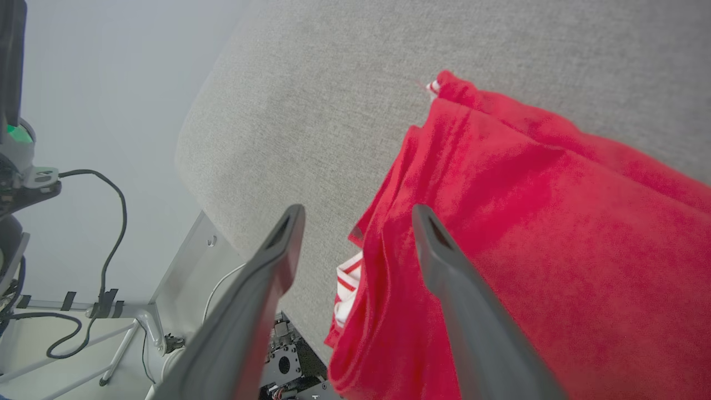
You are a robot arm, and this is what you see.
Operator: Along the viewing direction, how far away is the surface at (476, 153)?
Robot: 4.4 inches
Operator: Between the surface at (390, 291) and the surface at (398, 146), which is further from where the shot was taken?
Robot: the surface at (398, 146)
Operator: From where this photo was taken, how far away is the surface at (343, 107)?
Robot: 8.9 inches
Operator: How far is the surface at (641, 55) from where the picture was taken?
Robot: 4.7 inches
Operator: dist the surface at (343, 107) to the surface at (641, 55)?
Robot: 7.1 inches
